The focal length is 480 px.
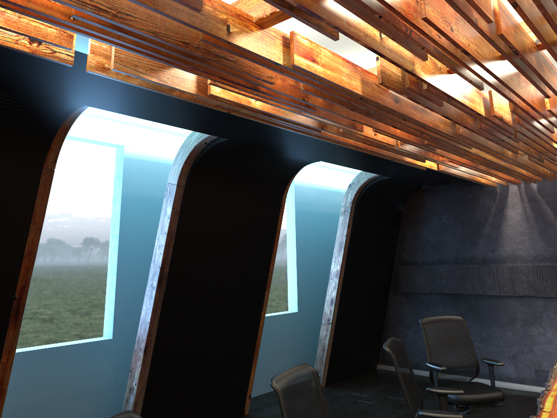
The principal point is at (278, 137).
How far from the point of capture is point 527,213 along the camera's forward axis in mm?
7219

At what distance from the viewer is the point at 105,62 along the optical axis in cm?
276

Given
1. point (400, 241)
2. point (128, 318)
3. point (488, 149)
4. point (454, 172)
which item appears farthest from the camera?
point (400, 241)

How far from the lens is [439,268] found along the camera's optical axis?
7.93 meters

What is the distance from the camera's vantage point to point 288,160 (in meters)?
5.69

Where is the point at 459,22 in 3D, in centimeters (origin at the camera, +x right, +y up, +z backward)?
(95, 60, -250)

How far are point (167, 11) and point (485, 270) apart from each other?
7.04 m

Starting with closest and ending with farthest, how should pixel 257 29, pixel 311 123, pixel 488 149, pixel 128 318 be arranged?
pixel 257 29
pixel 311 123
pixel 488 149
pixel 128 318

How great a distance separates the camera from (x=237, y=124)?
13.8 ft

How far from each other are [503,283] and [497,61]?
18.0 ft

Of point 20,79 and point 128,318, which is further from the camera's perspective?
point 128,318

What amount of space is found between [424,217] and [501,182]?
1.55 meters

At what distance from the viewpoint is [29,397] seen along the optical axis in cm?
464

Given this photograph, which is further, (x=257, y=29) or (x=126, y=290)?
(x=126, y=290)

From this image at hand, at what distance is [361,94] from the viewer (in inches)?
123

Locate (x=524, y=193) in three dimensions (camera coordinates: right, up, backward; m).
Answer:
(3.76, -0.86, -7.30)

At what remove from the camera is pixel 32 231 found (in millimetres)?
3933

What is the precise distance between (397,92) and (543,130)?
190 centimetres

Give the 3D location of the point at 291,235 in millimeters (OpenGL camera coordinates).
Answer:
(228, -1682, -8145)

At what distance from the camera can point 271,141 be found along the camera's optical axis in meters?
4.83

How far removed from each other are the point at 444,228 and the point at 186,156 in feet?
16.5

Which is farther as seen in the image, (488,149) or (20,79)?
(488,149)

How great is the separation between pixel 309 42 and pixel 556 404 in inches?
125
